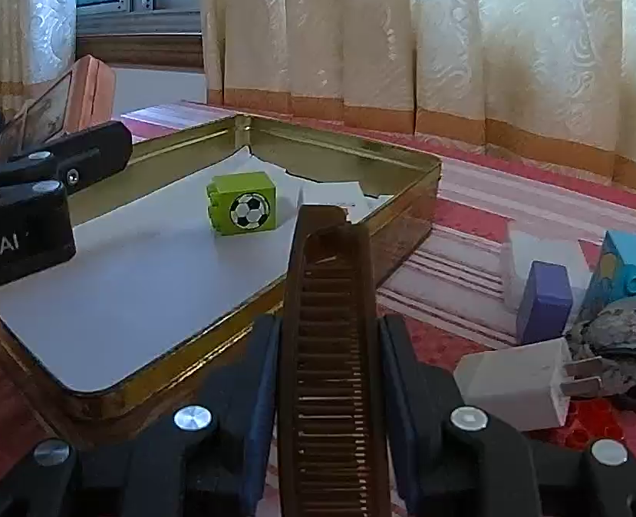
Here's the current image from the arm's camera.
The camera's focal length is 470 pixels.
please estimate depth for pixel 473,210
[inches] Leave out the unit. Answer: 14.9
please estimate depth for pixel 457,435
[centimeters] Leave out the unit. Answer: 7.5
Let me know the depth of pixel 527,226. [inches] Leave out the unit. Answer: 14.1
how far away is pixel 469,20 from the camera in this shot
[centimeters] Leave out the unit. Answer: 44.8
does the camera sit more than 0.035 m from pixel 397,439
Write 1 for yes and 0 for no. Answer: 1
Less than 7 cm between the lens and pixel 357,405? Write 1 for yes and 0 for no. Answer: 0
